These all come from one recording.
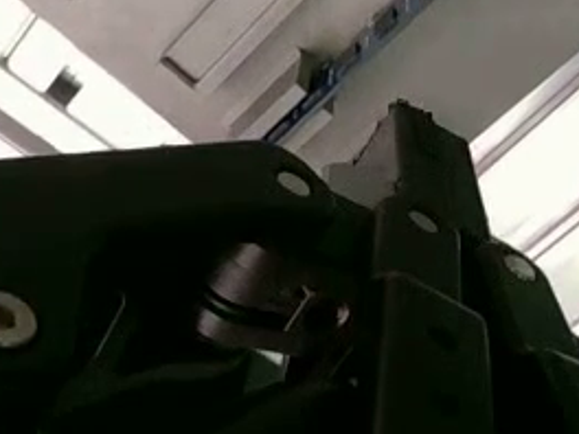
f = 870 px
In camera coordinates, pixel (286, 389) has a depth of 3.6 in.
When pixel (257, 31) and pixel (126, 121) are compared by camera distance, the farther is pixel (126, 121).
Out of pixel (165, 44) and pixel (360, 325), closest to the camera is pixel (360, 325).
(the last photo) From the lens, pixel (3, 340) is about 3.0 in away.
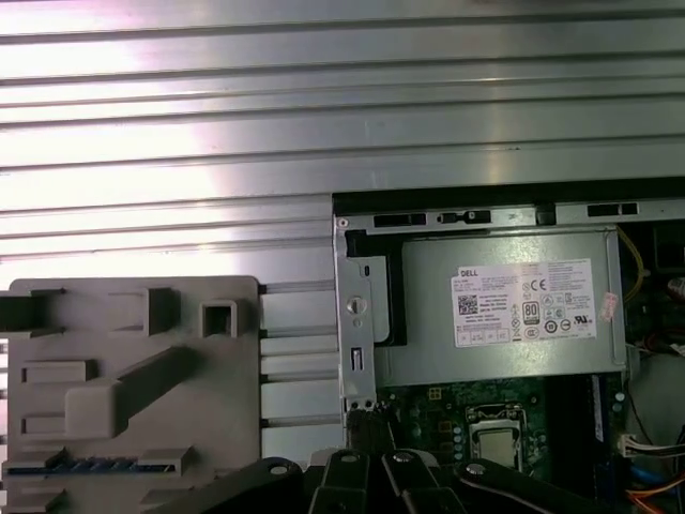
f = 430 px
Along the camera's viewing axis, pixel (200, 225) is 14.9 in out.
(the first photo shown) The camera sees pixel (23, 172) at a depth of 3.8 in.
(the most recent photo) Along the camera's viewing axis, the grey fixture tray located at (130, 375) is 10.4 in out.
